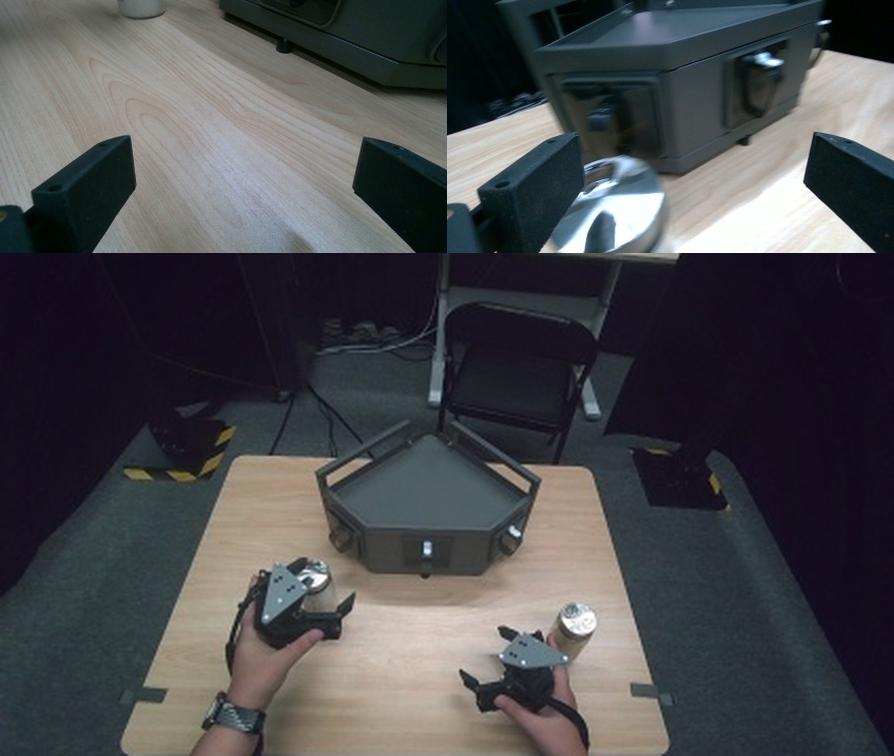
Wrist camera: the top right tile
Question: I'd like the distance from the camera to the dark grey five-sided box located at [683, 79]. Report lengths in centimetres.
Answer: about 13.8 cm

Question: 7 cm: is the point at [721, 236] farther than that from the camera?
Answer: yes

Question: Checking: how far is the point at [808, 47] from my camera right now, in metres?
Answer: about 0.206 m

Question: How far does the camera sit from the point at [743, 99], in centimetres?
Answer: about 17.6 cm

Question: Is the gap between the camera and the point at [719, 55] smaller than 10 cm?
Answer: no

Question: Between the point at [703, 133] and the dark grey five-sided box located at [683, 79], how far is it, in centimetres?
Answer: about 4.9 cm

